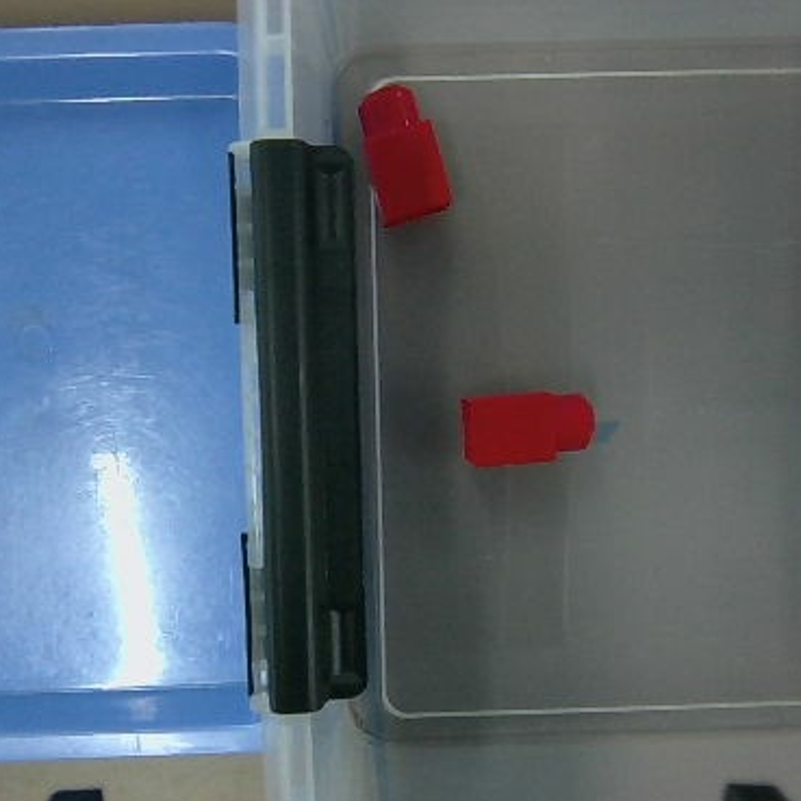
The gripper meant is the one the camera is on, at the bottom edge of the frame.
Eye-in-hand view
How far should the end effector advance along its axis to be level with the red block at (526, 426), in cm? Roughly is fine.
approximately 29 centimetres
To center the gripper on the red block at (526, 426), go left or right?
right
Give the vertical distance between the gripper's pointing direction and the red block at (526, 426) in the hand-mounted camera view. [cm] Roughly is fine.
up: 3 centimetres
